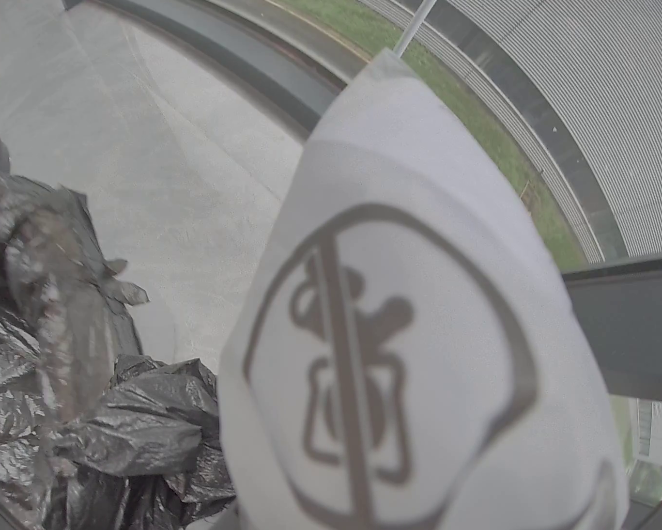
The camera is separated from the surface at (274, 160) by 35 centimeters.
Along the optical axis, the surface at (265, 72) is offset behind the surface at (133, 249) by 6 centimeters.
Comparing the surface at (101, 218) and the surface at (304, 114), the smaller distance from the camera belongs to the surface at (101, 218).
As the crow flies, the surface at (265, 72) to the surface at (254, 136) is 11 centimeters.
